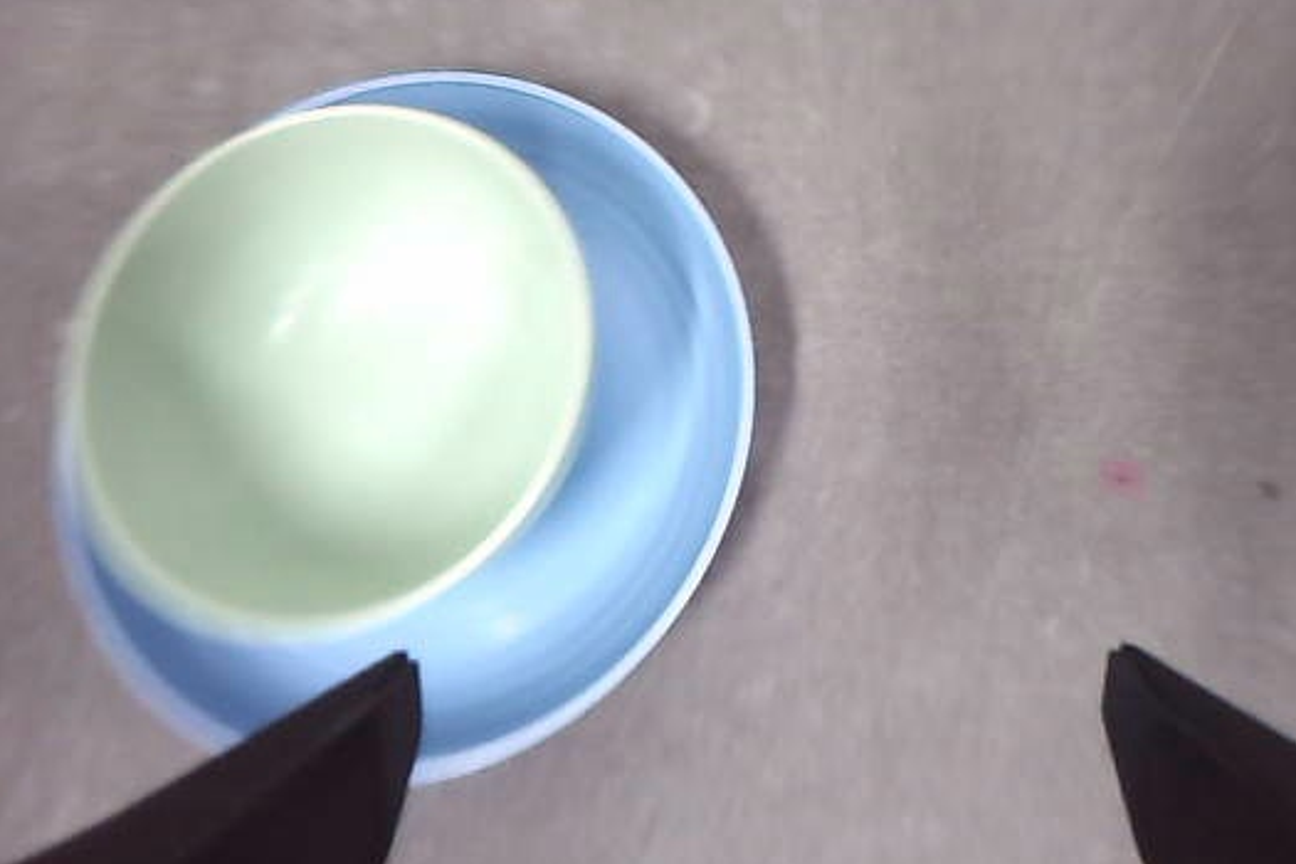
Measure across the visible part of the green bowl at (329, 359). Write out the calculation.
Real span ≈ 13.6 cm
Edges: (268, 124), (391, 615)
Span in the image = sqrt((391 - 268)^2 + (615 - 124)^2) = 506 px
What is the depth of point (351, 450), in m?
0.336
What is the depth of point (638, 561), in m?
0.312
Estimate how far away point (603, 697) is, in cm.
31.0
